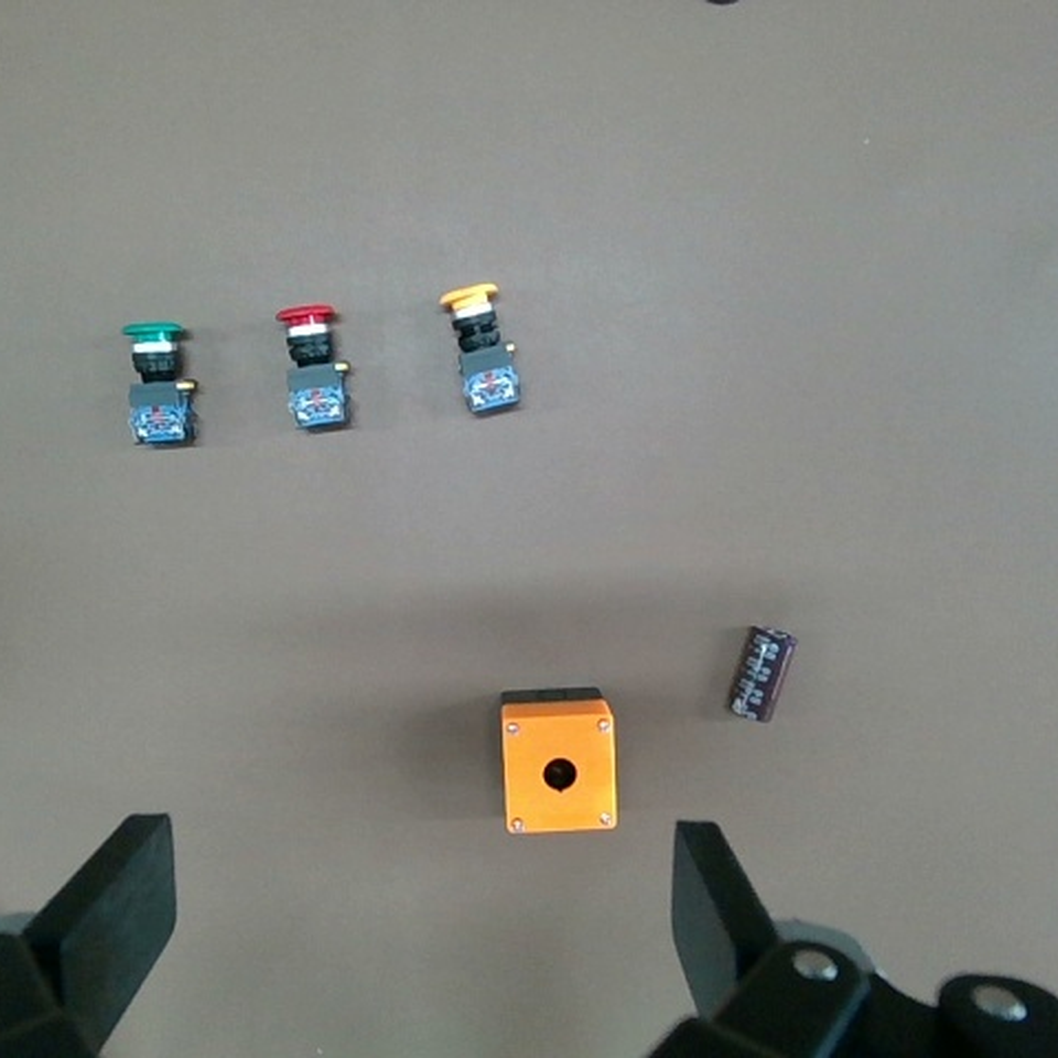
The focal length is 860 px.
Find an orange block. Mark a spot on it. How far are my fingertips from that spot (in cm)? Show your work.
Where the fingertips would meet: at (432, 843), depth: about 16.4 cm
Orange block: at (558, 732), depth: about 55.0 cm
Ahead = object depth - fingertip depth = 55.0 - 16.4 = 38.6 cm
Right of the fingertips: about 5.6 cm
Down from the fingertips: about 6.9 cm
Straight-line distance = sqrt(ahead^2 + right^2 + down^2) = sqrt(38.6^2 + 5.6^2 + 6.9^2) = 39.6 cm
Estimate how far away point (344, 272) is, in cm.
57.6
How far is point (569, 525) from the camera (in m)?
0.60
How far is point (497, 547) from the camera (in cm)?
59.8
